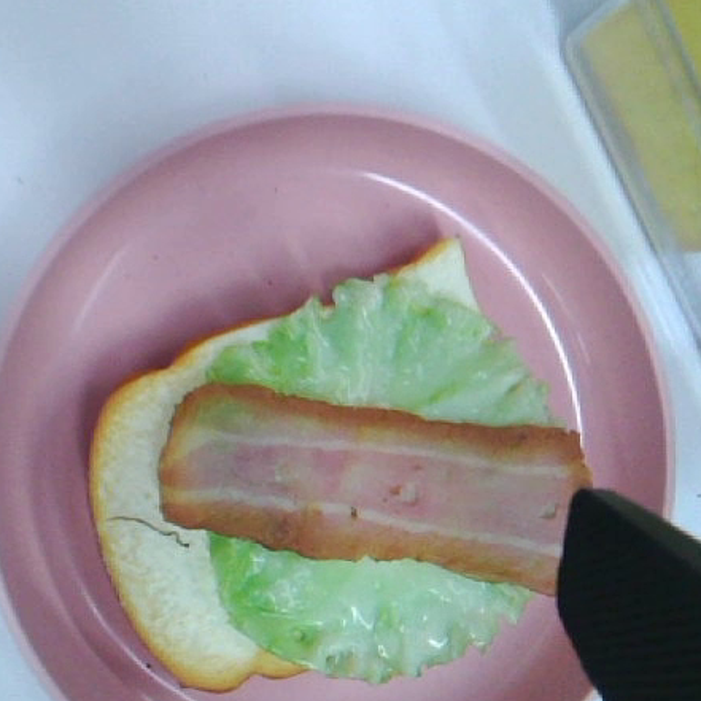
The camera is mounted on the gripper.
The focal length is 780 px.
Width across the sandwich at [251, 569], please. Tell me briefly.
Answer:
About 141 millimeters across.
distance camera the bacon strip at [318, 480]
Answer in a sentence.
Answer:
I'd estimate 226 millimeters.
Give an estimate of the distance between the bacon strip at [318, 480] and the sandwich at [251, 569]. Tell me briefly.
Answer:
Approximately 33 millimeters.
